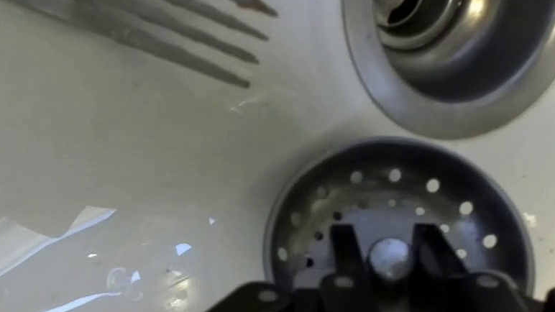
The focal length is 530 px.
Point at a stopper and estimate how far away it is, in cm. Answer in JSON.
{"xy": [391, 257], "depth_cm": 16.5}
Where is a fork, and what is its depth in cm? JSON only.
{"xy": [159, 17], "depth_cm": 14.4}
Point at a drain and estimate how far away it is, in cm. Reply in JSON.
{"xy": [454, 119], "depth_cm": 20.2}
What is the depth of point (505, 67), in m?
0.208
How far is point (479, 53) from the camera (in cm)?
21.1
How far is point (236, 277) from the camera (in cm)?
18.6
